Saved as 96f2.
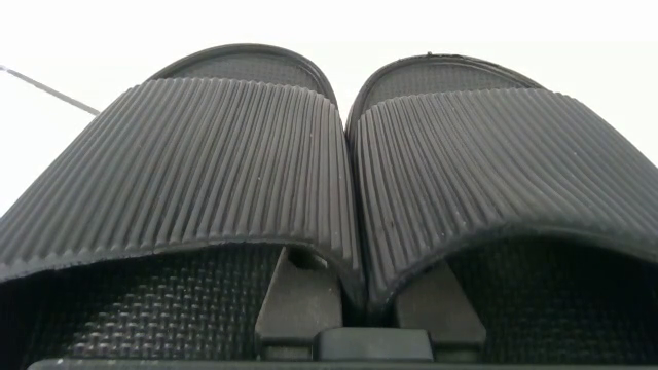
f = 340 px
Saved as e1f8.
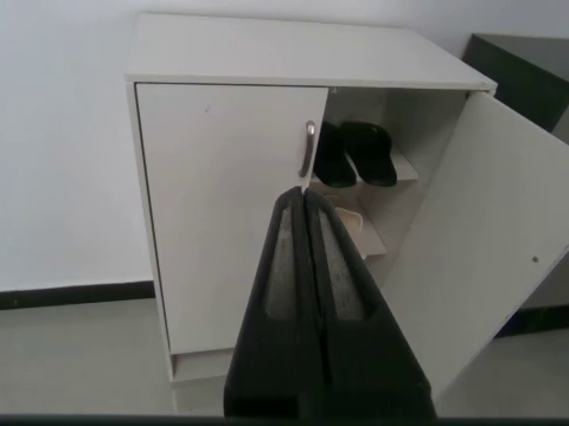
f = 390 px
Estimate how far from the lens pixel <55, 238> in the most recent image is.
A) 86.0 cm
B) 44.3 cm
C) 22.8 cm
A
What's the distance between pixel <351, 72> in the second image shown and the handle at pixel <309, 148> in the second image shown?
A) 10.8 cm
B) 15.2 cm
A
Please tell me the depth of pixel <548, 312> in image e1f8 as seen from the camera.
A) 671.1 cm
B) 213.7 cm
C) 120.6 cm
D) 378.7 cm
C
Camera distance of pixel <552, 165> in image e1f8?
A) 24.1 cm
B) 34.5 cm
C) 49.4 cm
C
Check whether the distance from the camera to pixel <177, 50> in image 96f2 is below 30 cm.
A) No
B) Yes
A
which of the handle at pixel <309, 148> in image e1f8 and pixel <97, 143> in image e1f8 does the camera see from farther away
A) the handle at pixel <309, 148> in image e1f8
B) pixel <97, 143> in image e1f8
B
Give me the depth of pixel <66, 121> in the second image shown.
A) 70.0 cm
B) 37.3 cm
A
